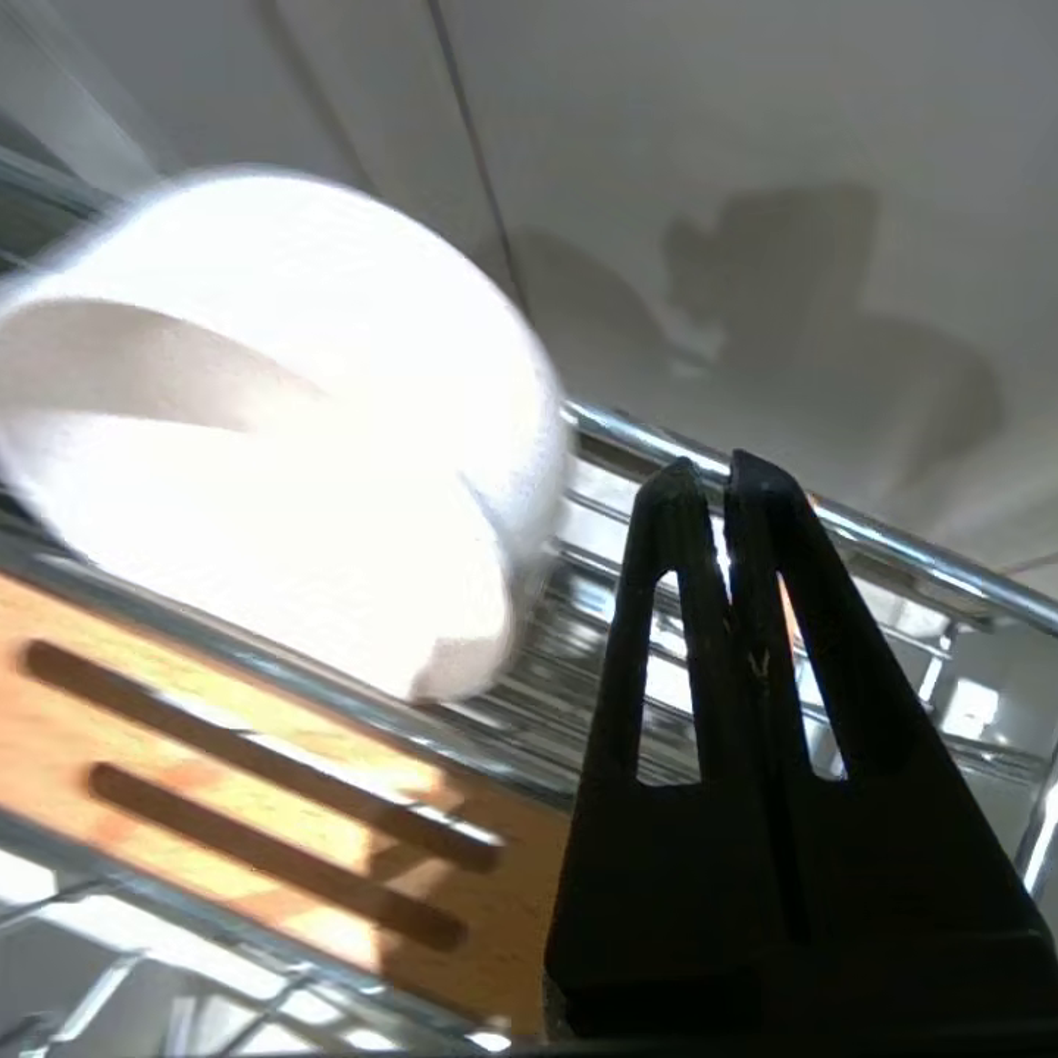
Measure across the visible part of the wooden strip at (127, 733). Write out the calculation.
Actual span ≈ 4.3 cm
Edges: (81, 840), (167, 642)
Span in pixels = √((167 - 81)² + (840 - 642)²) = 216 px
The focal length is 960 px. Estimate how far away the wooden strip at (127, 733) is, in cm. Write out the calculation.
Depth = focal length · actual span / span in pixels = 960 · 4.3 / 216 = 19.1 cm
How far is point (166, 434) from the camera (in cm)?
23.9
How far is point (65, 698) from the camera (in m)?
0.203
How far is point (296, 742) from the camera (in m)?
0.200
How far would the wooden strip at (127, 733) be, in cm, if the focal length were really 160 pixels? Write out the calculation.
Depth = focal length · actual span / span in pixels = 160 · 4.3 / 216 = 3.2 cm
